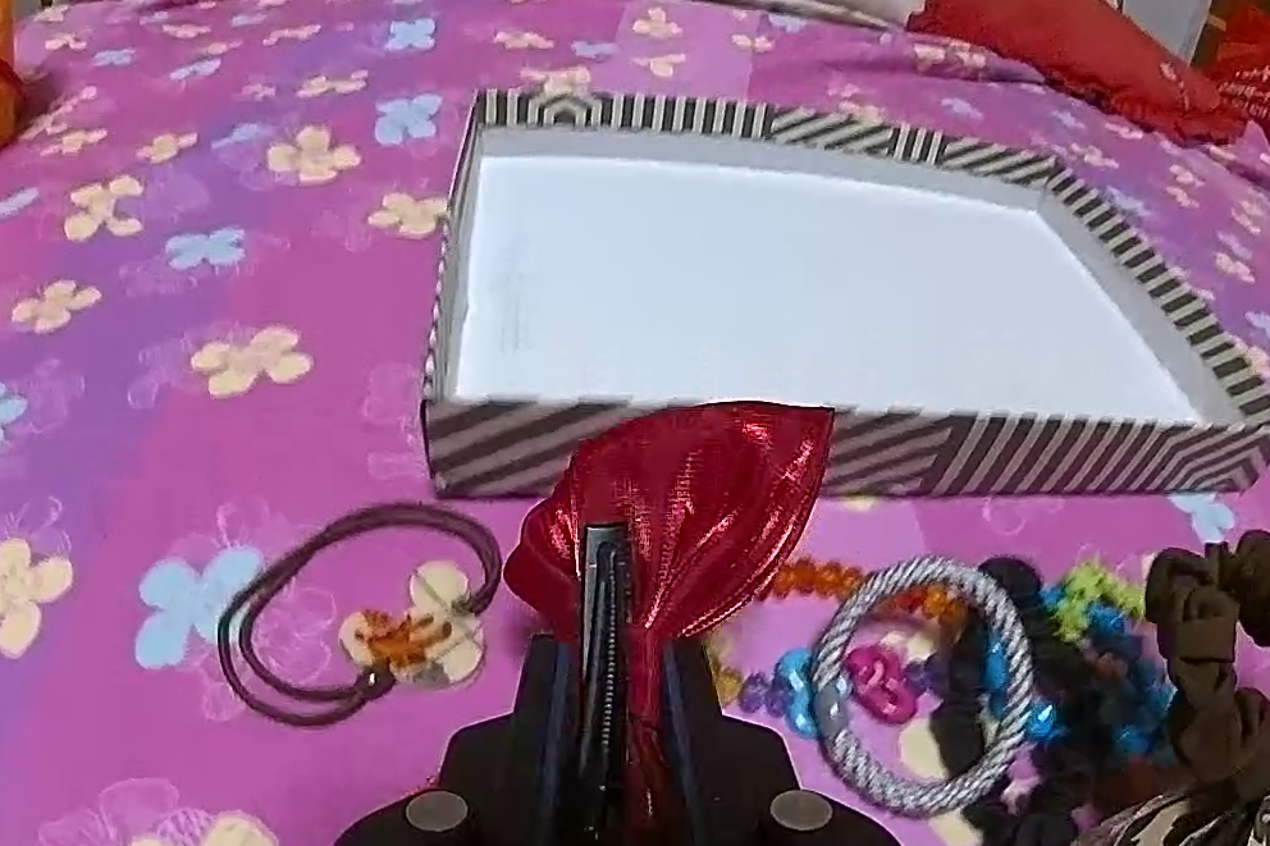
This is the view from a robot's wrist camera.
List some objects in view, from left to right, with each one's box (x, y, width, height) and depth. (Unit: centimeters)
- brown hair tie: [216, 503, 286, 225]; 17.4 cm
- colorful beaded bracelet: [707, 555, 261, 167]; 18.6 cm

